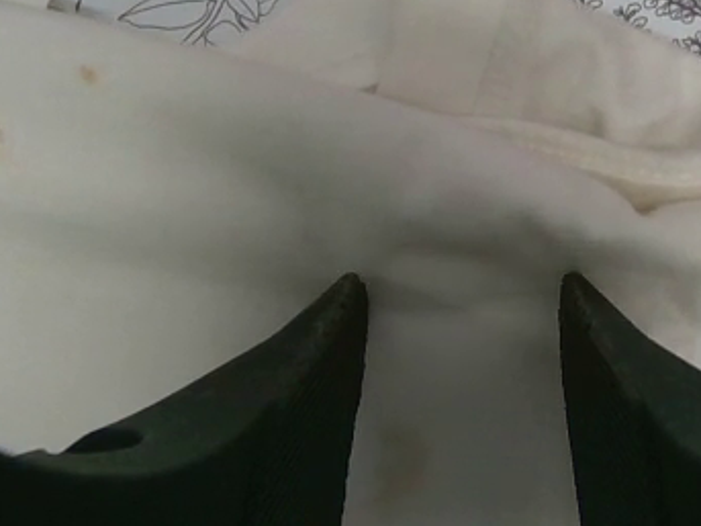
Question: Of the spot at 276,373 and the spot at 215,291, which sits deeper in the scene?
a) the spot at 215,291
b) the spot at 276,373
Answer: a) the spot at 215,291

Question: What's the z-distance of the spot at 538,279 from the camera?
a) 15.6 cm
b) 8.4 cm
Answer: a) 15.6 cm

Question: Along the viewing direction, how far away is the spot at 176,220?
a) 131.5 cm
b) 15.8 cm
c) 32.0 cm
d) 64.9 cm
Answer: b) 15.8 cm

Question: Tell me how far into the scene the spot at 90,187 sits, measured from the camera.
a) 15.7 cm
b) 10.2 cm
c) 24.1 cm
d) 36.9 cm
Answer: a) 15.7 cm

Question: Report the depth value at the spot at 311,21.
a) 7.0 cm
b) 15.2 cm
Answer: b) 15.2 cm

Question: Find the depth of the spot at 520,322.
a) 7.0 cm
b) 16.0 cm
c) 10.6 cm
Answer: b) 16.0 cm

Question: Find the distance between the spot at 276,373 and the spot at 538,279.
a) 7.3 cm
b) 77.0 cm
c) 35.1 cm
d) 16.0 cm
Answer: a) 7.3 cm

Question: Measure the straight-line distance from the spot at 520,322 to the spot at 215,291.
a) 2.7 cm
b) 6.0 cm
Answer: b) 6.0 cm

